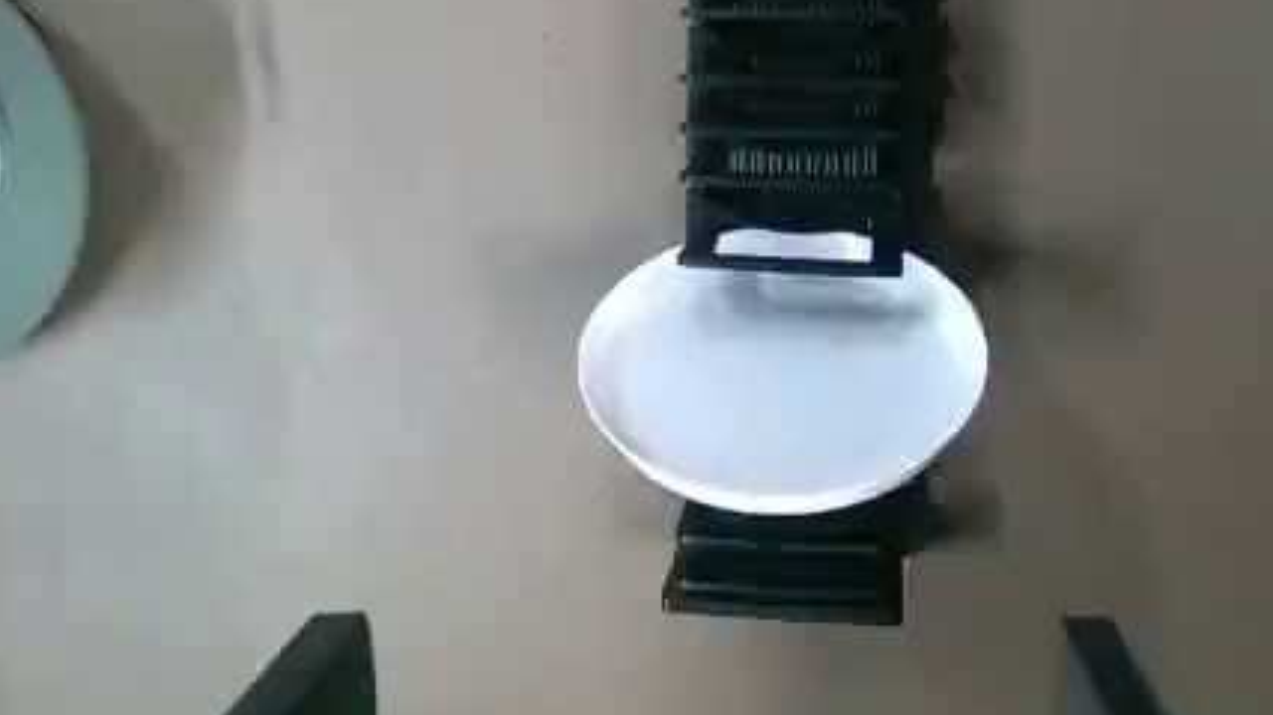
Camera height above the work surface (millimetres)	597
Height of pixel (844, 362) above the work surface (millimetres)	65
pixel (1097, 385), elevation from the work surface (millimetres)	0
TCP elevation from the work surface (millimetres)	454
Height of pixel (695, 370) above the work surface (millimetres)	75
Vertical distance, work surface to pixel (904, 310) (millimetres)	43
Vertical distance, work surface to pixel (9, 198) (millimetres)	80
